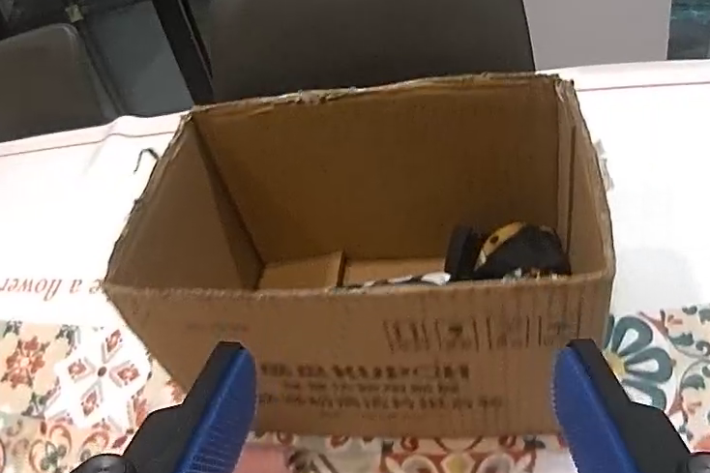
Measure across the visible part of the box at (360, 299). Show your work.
True size ≈ 19.7 cm
Edges: (351, 91), (366, 435)
Size in pixels = √((366 − 351)² + (435 − 91)²) = 344 px
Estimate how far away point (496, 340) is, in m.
0.242
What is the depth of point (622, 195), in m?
0.446
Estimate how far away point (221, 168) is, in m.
0.380
